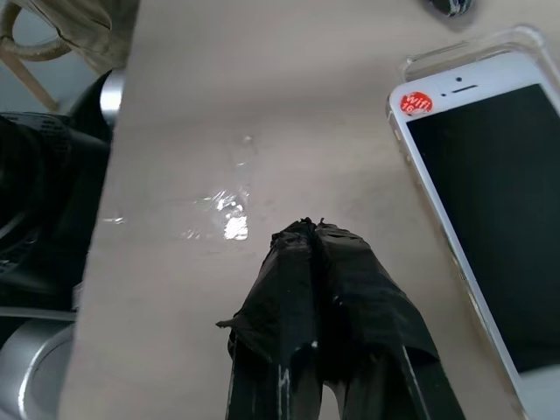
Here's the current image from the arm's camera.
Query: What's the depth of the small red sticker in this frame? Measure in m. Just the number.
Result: 0.140
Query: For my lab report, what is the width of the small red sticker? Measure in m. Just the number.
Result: 0.011
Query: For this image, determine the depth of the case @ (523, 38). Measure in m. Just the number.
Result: 0.140
